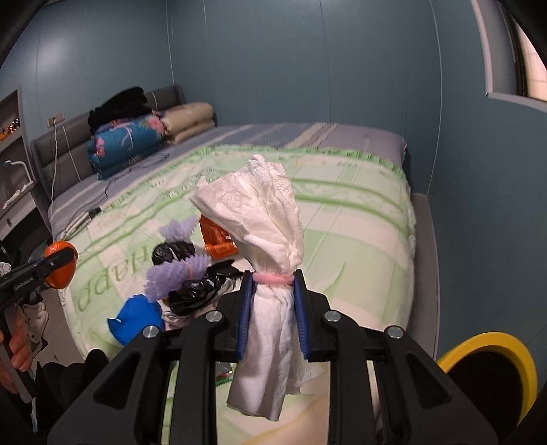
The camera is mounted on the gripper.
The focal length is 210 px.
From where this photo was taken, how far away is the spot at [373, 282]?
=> 27.1 cm
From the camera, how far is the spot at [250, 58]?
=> 143.1 cm
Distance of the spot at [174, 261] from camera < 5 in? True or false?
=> false
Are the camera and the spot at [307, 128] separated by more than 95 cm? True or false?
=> true
